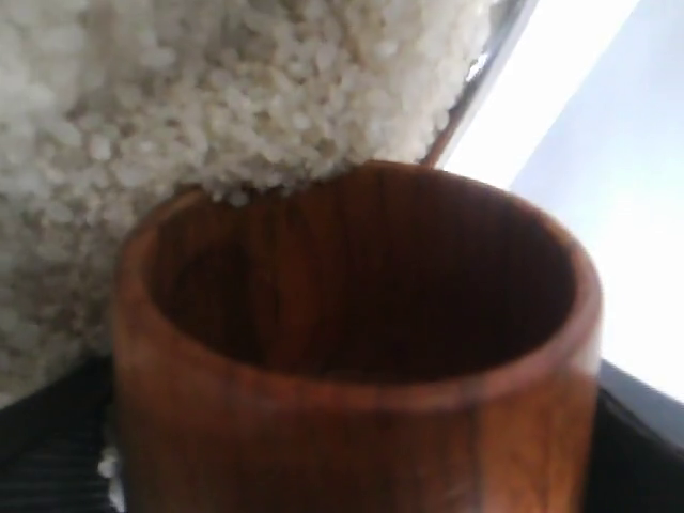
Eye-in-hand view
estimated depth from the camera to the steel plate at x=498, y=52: 4.4 in
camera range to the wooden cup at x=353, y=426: 2.2 in
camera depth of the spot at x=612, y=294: 18.9 in
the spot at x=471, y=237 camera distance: 4.2 in
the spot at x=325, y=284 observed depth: 4.5 in
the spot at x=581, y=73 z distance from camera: 12.0 in
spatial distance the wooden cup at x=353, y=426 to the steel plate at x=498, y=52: 3.4 in
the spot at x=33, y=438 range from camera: 2.7 in
